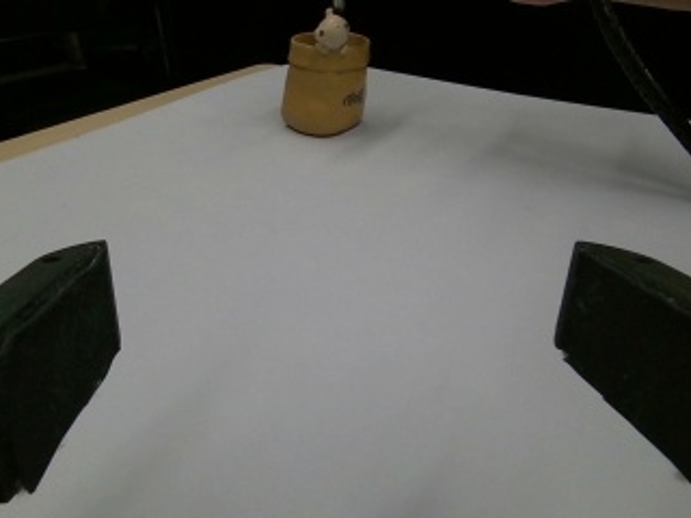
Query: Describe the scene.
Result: A white surface fills most of the view, with a dark gripper jaw on each side. Near the far edge sits a yellow container with a small pale figure at its rim. The background is very dark, and a dark strip or cable hangs at the upper right.
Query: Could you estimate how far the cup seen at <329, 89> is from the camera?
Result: around 0.418 m
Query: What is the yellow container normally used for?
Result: Holding small items
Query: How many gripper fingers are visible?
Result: Two gripper fingers are visible.
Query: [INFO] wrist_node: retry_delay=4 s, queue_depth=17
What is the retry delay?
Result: The retry delay is 4 s.
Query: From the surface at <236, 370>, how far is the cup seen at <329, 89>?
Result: around 0.292 m
